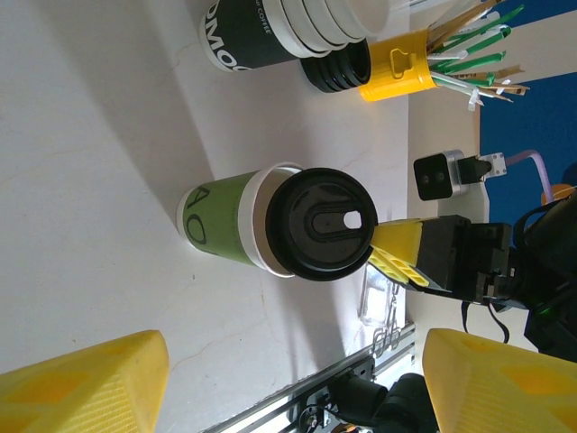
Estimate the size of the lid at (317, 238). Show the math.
Real size ≈ 8.5 cm
Opposite edges: (310, 278), (331, 168)
Apparent size = √((331 - 310)² + (278 - 168)²) = 112 px
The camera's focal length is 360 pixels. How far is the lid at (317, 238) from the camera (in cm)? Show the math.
Distance = focal length × real size / apparent size = 360 × 8.5 / 112 = 27.3 cm
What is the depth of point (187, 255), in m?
0.328
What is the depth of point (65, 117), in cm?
24.9
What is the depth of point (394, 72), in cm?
52.7
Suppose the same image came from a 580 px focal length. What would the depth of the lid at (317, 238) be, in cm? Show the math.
Distance = focal length × real size / apparent size = 580 × 8.5 / 112 = 44.0 cm
